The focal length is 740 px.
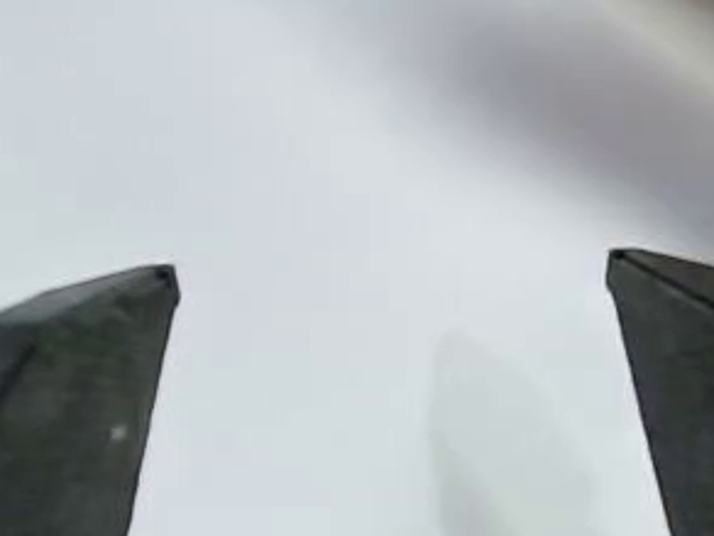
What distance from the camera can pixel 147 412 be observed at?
9.3 centimetres

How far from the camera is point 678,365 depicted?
80 mm

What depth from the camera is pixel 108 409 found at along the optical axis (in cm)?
8.1

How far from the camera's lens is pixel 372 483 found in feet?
0.50

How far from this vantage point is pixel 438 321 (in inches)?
6.60

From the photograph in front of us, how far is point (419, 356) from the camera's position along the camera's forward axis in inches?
6.49

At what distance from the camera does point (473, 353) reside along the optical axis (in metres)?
0.16
